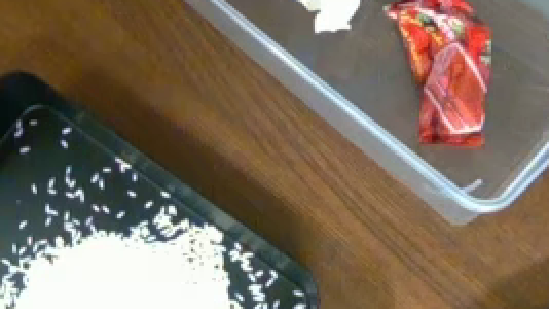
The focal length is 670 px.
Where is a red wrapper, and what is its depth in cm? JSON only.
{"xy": [441, 29], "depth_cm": 44.2}
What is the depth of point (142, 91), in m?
0.487
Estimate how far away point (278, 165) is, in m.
0.451
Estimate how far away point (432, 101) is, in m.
0.431
